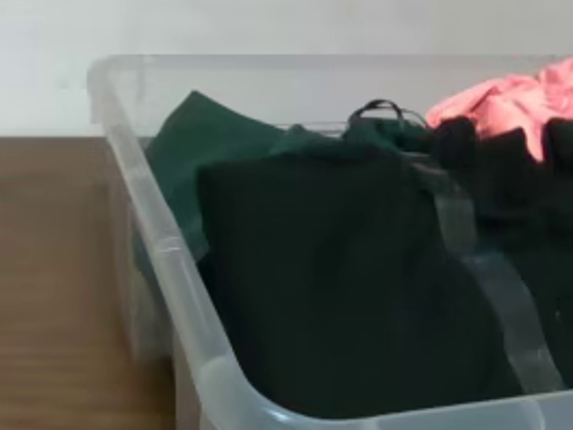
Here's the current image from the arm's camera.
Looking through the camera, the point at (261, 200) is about 0.229 metres away.
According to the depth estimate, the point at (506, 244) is 0.237 metres from the camera.
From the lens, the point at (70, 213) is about 0.489 metres away.
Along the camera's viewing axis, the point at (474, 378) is 0.210 metres out.
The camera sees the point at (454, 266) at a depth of 0.227 metres.
